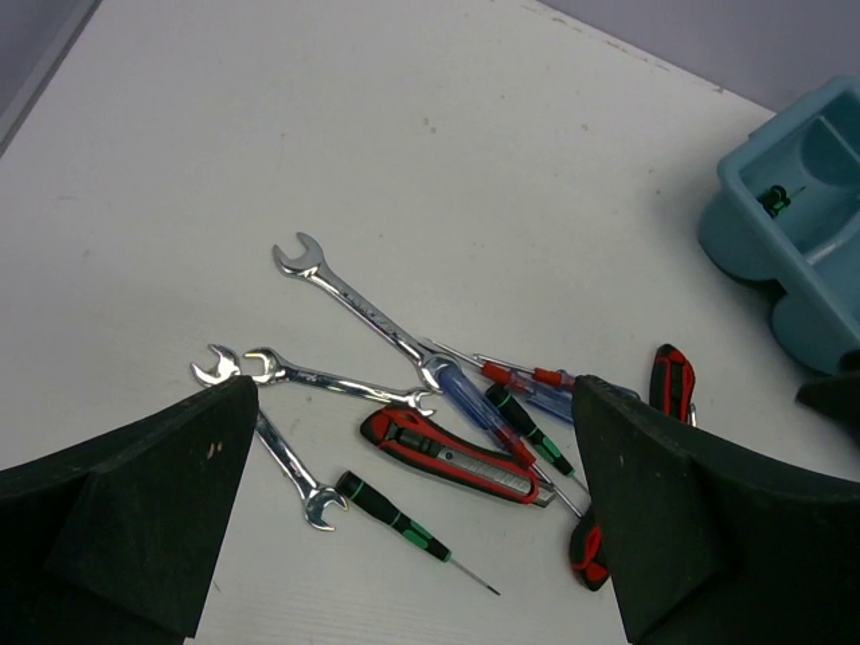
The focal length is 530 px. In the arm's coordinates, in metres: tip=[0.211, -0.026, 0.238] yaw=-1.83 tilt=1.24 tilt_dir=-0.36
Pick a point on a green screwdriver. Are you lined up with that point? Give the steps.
Green screwdriver: pixel (351, 484)
Where the gripper would land if lowered vertically: (329, 465)
Gap right in the picture ≈ 0.015 m
Gap up in the picture ≈ -0.014 m
Picture right, in the arm's axes = (cos(yaw), sin(yaw)) = (cos(-1.83), sin(-1.83)) = (-0.256, -0.967)
Picture up, in the arm's axes = (-sin(yaw), cos(yaw)) = (0.967, -0.256)
Move = gap right × picture right + gap up × picture up = 0.015 × (-0.256, -0.967) + (-0.014) × (0.967, -0.256) = (-0.017, -0.011) m
New position = tip + move = (0.211, -0.026) + (-0.017, -0.011) = (0.194, -0.037) m
Distance to move = √((-0.017)² + (-0.011)²) = 0.02025 m
Lined up (within 0.02 m)? 0.02025 ≥ 0.02, so no
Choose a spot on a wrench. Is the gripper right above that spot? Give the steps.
Wrench: pixel (278, 370)
Where the gripper would land if lowered vertically: (329, 465)
Gap right in the picture ≈ -0.042 m
Gap up in the picture ≈ 0.068 m
Picture right, in the arm's axes = (cos(yaw), sin(yaw)) = (cos(-1.83), sin(-1.83)) = (-0.256, -0.967)
Picture up, in the arm's axes = (-sin(yaw), cos(yaw)) = (0.967, -0.256)
Move = gap right × picture right + gap up × picture up = -0.042 × (-0.256, -0.967) + 0.068 × (0.967, -0.256) = (0.077, 0.023) m
New position = tip + move = (0.211, -0.026) + (0.077, 0.023) = (0.288, -0.003) m
Distance to move = √(0.077² + 0.023²) = 0.080 m
Lined up (within 0.02 m)? 0.080 ≥ 0.02, so no
